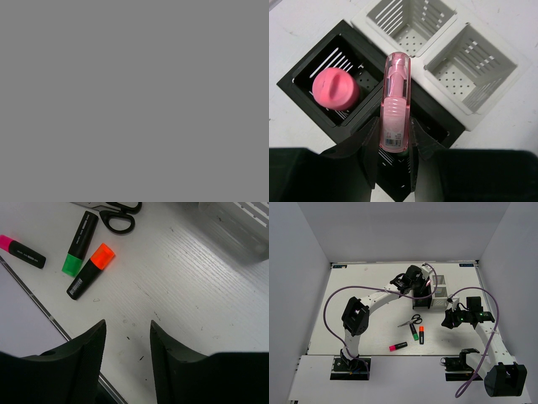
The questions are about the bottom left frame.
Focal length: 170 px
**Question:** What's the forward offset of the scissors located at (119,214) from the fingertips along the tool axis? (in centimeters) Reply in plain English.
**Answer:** The gripper's remaining advance to be level with the scissors located at (119,214) is 17.8 cm.

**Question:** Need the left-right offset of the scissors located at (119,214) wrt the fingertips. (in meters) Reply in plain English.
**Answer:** The lateral offset of the scissors located at (119,214) from the gripper fingertips is 0.017 m to the left.

